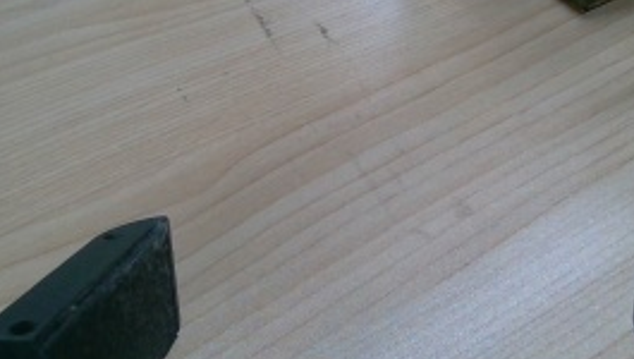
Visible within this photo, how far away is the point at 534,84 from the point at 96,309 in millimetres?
175

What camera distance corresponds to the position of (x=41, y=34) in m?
0.24

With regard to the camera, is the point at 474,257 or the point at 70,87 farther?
the point at 70,87

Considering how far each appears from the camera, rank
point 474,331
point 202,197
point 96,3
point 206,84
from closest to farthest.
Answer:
point 474,331 → point 202,197 → point 206,84 → point 96,3

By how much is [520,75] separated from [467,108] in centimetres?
2.8

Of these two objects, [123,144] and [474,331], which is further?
[123,144]

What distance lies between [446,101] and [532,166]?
0.04 meters

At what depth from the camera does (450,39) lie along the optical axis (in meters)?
0.21

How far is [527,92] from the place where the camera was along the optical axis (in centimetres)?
19.2

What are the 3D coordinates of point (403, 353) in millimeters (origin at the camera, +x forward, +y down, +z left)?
(141, 48, -24)

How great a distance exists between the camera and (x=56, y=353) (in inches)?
2.41

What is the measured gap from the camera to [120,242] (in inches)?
3.30

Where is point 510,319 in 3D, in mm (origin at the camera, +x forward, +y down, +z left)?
(143, 40, -56)

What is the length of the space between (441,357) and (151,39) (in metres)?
0.18

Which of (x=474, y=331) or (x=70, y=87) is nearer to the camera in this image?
(x=474, y=331)

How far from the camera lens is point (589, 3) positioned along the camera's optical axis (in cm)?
20.8

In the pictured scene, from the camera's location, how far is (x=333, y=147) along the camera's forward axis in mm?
186

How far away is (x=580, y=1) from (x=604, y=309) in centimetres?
13.2

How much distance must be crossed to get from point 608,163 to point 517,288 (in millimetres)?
58

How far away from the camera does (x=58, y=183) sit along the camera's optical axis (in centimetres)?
19.0

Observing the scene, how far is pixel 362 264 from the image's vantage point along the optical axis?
0.16 m

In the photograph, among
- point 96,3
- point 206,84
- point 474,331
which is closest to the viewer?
point 474,331

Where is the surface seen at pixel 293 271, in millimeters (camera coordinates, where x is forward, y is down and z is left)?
(160, 28, 7)
